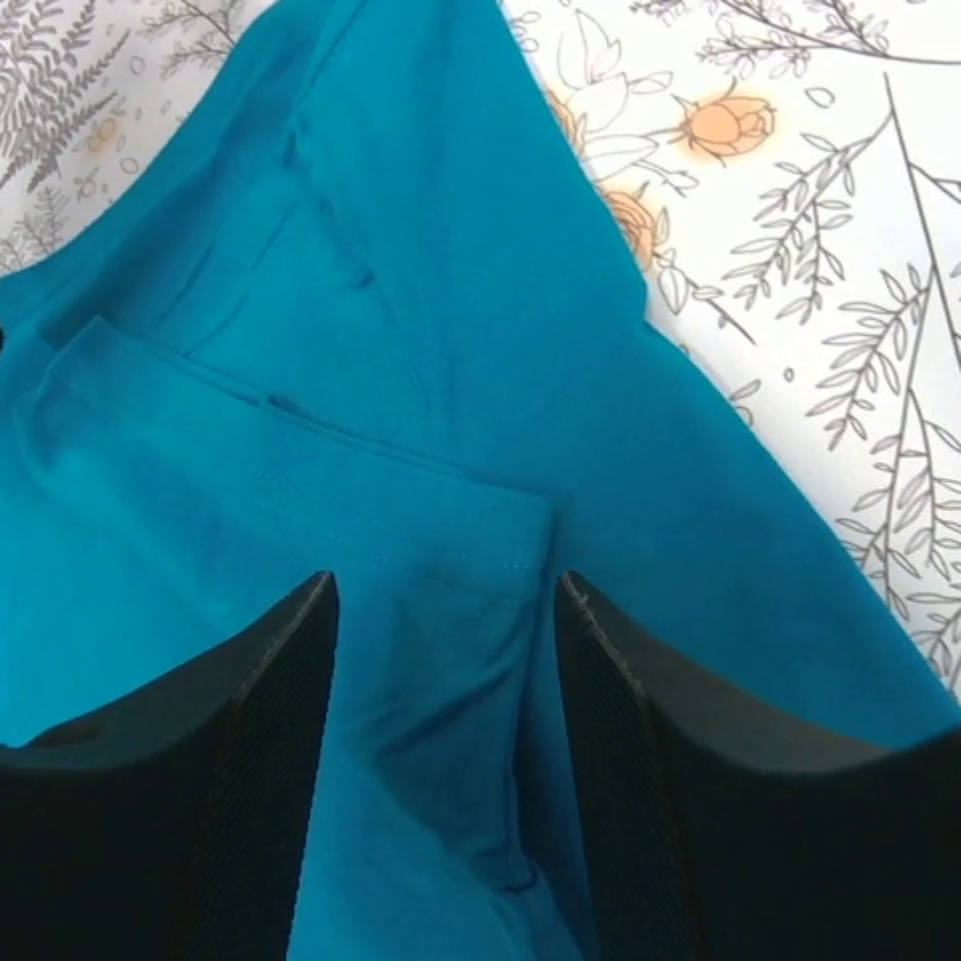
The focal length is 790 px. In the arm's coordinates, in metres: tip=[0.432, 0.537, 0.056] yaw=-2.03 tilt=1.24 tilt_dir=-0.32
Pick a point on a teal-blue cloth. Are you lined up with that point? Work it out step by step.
Teal-blue cloth: at (351, 345)
Where the gripper would land if lowered vertically: (482, 609)
Error right in the picture ≈ -0.037 m
Error up in the picture ≈ 0.074 m
Picture right, in the arm's axes = (cos(yaw), sin(yaw)) = (cos(-2.03), sin(-2.03)) = (-0.443, -0.896)
Picture up, in the arm's axes = (-sin(yaw), cos(yaw)) = (0.896, -0.443)
Move = error right * picture right + error up * picture up = -0.037 * (-0.443, -0.896) + 0.074 * (0.896, -0.443) = (0.083, 0.000) m
Goal = tip + move = (0.432, 0.537) + (0.083, 0.000) = (0.515, 0.537) m
Length of the move = sqrt(0.083^2 + 0.000^2) = 0.083 m
Lined up (within 0.02 m)? 0.083 >= 0.02, so no
